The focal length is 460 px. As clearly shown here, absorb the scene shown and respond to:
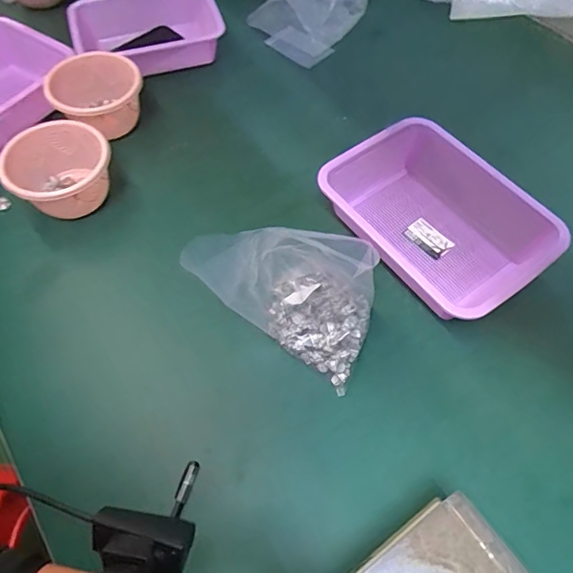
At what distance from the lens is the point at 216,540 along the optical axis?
49.0 cm

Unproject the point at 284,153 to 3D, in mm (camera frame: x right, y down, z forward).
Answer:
(-3, -222, 767)

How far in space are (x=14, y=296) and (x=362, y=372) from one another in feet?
1.67

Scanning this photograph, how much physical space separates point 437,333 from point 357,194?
0.25 meters

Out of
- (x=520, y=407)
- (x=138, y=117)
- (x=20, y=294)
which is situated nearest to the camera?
(x=520, y=407)

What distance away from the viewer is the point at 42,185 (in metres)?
0.70

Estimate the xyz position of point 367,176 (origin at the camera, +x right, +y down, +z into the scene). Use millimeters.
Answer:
(128, -172, 723)

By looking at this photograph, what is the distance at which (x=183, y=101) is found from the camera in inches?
31.01

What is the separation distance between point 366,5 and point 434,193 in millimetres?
498

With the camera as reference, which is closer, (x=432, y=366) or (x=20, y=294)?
(x=432, y=366)

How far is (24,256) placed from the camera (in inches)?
26.41

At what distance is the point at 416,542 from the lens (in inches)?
16.27

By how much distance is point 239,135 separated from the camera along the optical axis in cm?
77.4

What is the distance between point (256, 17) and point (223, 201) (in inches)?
17.88

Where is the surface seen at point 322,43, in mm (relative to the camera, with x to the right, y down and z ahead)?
(71, -483, 917)

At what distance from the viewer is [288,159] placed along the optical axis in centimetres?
76.4

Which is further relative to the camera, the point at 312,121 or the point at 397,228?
the point at 312,121

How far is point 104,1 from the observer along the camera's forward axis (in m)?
0.83

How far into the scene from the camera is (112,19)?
2.810 feet

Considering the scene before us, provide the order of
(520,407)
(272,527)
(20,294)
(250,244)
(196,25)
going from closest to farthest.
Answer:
(250,244), (272,527), (520,407), (20,294), (196,25)

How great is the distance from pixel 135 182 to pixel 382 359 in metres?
0.44

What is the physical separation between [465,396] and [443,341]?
3.03 inches
